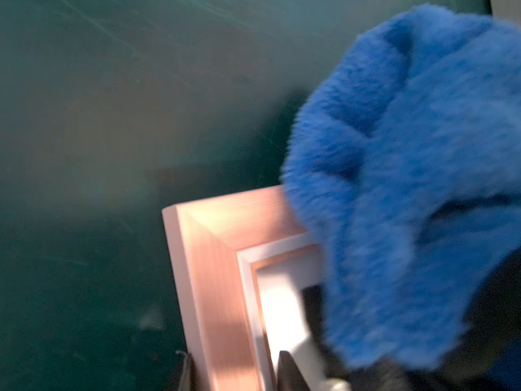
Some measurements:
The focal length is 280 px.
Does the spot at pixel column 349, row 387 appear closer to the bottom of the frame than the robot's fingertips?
Yes

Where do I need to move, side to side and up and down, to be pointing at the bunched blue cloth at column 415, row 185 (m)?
Right 0.042 metres; up 0.059 metres

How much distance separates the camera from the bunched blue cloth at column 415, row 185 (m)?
0.065 metres

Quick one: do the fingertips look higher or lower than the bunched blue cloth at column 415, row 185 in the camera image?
Lower

